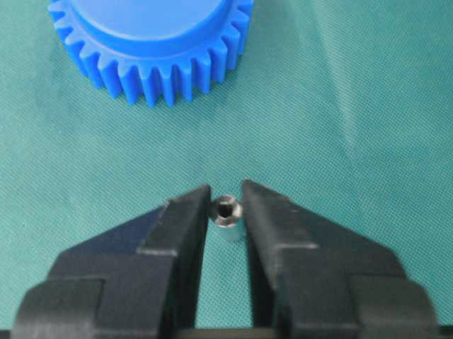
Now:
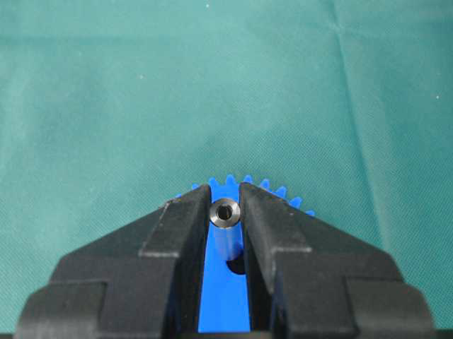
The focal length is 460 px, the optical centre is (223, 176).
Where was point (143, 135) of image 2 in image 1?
out of view
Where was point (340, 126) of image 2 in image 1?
out of view
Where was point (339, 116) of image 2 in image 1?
out of view
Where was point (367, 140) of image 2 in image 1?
out of view
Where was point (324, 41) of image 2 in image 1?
out of view
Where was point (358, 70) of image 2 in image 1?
out of view
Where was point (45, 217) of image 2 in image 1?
out of view
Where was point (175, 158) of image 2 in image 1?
out of view
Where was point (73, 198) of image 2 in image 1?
out of view
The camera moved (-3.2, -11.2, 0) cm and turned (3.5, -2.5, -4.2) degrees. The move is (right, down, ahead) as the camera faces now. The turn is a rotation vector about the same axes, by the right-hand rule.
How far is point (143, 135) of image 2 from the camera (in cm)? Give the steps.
In image 1: out of view, so can't triangulate
Depth by eye ≈ 22.1 cm
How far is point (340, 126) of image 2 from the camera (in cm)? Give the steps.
In image 1: out of view, so can't triangulate
Depth by eye ≈ 22.1 cm
